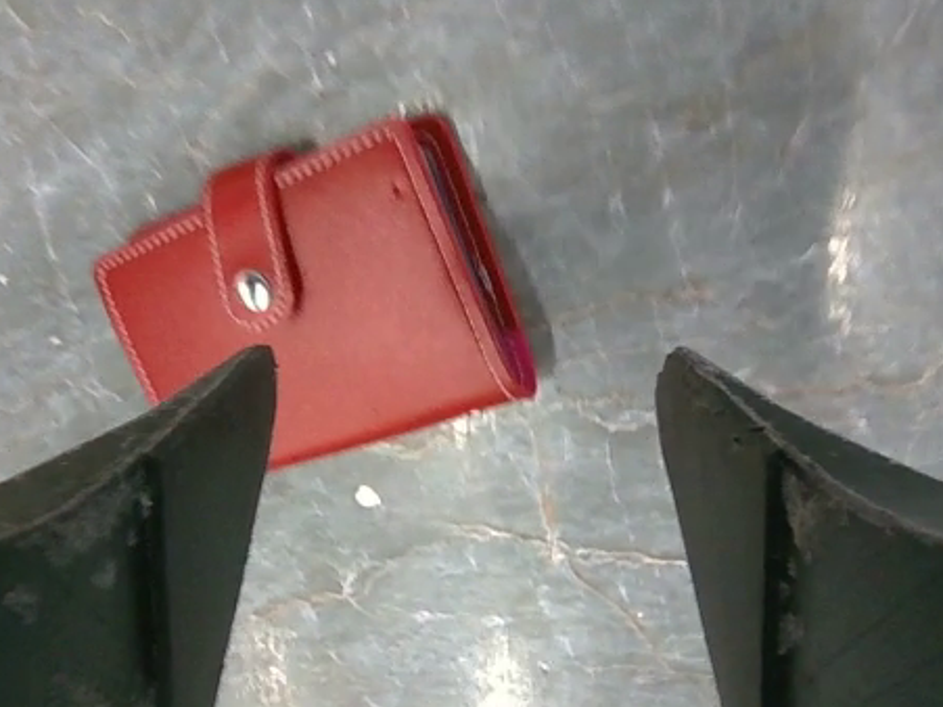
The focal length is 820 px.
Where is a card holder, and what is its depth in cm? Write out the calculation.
Position in the image: (346, 256)
Edge pixels: (266, 153), (351, 447)
Span in the image = √((351 - 266)² + (447 - 153)²) = 306 px
Actual span ≈ 7.9 cm
Depth = focal length · actual span / span in the image = 820 · 7.9 / 306 = 21.2 cm
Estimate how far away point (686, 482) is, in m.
0.131
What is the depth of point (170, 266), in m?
0.219
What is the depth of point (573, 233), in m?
0.202
